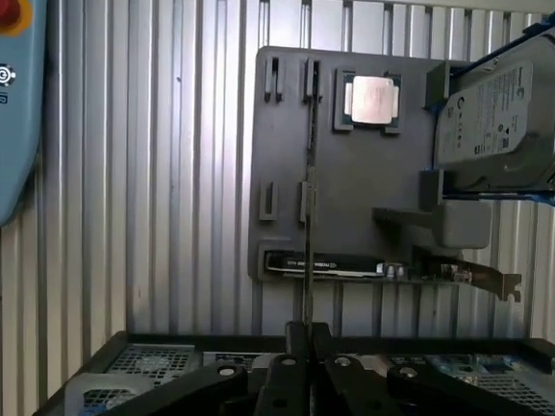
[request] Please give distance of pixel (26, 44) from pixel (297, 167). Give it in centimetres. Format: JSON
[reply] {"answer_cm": 24.2}
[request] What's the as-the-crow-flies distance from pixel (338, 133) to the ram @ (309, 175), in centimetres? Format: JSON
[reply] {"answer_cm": 5.0}
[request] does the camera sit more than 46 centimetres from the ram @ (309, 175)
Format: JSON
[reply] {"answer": false}
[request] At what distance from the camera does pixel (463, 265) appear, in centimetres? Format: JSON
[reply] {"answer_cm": 30.1}
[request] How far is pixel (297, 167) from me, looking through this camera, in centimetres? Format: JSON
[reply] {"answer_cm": 35.2}
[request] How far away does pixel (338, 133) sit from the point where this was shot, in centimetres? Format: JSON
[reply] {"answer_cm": 35.3}
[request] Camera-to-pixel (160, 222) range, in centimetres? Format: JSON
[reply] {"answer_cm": 35.4}
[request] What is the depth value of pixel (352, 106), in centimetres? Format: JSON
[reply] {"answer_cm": 34.1}
